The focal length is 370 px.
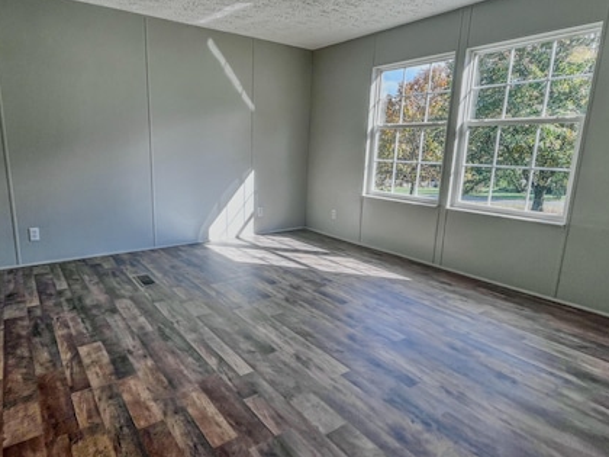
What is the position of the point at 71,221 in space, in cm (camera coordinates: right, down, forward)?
(-247, -8, 368)

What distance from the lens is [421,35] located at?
4.04 m

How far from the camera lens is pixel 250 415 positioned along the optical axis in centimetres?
174

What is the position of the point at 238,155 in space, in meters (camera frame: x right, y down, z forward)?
(-0.91, -0.97, 4.86)

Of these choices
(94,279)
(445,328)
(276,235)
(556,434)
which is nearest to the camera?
(556,434)

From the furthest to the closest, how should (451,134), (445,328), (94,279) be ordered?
(451,134), (94,279), (445,328)

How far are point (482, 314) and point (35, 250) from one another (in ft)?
13.6

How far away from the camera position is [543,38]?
3280 millimetres

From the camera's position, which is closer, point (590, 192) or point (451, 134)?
point (590, 192)

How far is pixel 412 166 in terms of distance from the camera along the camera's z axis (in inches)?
173

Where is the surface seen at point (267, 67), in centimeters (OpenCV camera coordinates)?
(-53, -215, 491)

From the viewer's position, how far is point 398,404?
1925 mm

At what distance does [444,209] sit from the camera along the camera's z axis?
4059 mm

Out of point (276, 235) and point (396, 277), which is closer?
point (396, 277)

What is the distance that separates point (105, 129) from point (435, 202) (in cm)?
361

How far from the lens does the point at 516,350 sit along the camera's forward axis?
99.6 inches

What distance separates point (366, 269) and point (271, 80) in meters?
2.85

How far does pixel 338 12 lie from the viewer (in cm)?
375

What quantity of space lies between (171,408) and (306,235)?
377cm

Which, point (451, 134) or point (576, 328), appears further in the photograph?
point (451, 134)

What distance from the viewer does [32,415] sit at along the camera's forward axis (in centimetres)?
161

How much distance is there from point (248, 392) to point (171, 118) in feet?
11.0

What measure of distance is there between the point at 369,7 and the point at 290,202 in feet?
9.02
